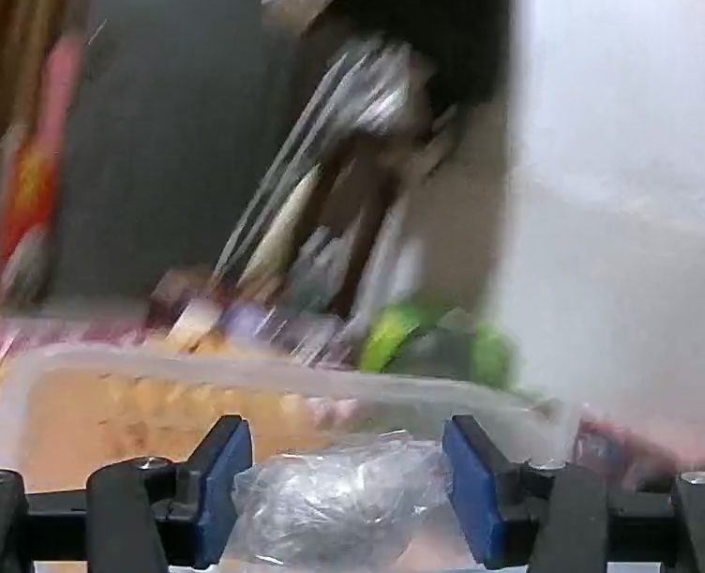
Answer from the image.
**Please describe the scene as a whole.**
A black gripper with blue pads is positioned at the bottom of the view, with a crinkled, transparent plastic item between its jaws. Behind it is a translucent container with an orange-toned interior, and beyond that lies a cluttered assortment of colourful and shiny items. A dark grey surface and a pale surface form the backdrop, and much of the image is blurred by motion.

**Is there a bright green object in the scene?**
Yes, a bright green object is visible.

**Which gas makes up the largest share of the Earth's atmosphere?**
Nitrogen.

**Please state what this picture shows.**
The picture shows a robotic gripper with blue-padded jaws around a clear, crinkled plastic item, above a translucent container and in front of a blurred, cluttered background.

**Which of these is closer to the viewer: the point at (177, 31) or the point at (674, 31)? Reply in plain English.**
The point at (674, 31) is closer to the camera.

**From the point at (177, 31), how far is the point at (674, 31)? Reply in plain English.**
Roughly 197.0 cm in a straight line.

